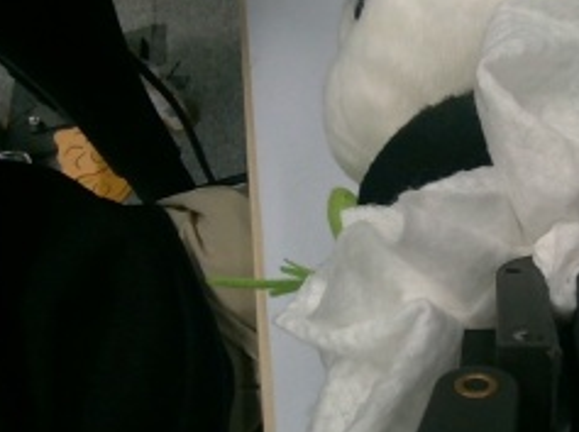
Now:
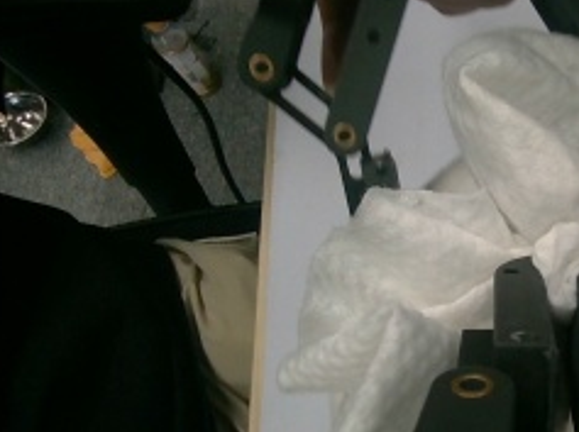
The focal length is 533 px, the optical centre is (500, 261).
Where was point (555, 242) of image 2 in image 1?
moved
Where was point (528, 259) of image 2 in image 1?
moved
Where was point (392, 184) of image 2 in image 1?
moved
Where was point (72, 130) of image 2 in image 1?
hidden
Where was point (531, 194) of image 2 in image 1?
moved
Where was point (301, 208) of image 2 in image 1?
[282, 104]
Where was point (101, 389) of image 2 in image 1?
[110, 308]
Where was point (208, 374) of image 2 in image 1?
[215, 304]
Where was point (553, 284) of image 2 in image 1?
moved
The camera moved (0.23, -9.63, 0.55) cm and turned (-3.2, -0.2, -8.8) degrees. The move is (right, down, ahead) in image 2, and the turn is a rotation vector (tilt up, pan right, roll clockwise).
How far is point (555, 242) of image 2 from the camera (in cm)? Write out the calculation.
Match in image 1: it moved, so can't triangulate
Depth by eye: about 11.2 cm
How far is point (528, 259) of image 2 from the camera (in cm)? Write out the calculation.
Match in image 1: it moved, so can't triangulate
Depth by eye: about 11.7 cm
